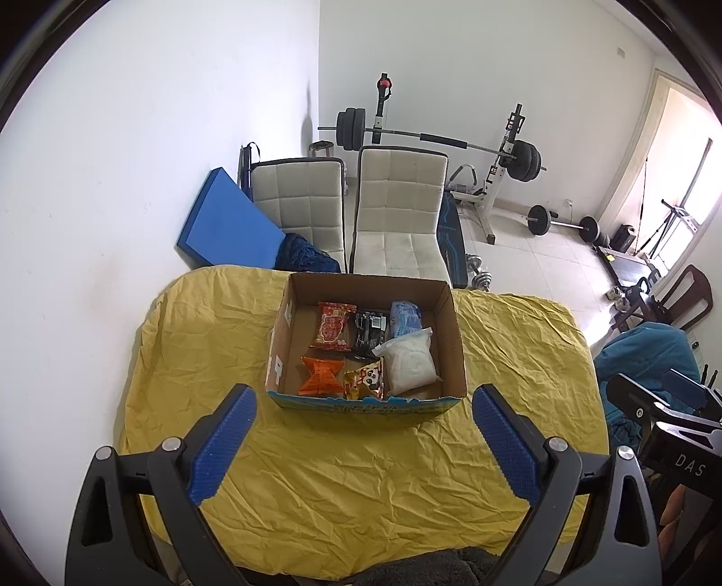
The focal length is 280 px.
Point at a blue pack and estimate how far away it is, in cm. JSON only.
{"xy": [404, 316], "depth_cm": 56.6}
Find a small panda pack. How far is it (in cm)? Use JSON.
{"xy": [367, 382], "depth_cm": 46.9}
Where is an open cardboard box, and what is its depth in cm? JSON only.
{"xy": [456, 355], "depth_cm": 47.9}
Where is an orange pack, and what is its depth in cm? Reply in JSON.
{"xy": [321, 376], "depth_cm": 46.8}
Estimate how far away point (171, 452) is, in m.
0.063
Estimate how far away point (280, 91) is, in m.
1.019
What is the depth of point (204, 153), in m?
0.631
